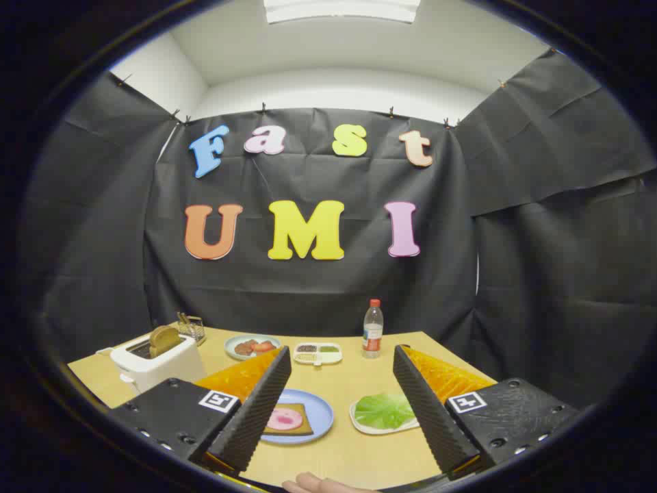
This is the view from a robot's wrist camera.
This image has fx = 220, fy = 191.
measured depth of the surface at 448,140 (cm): 107
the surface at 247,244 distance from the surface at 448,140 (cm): 134
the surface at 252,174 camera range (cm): 104
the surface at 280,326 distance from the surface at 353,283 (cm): 41
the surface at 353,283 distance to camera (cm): 99
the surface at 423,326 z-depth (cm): 96
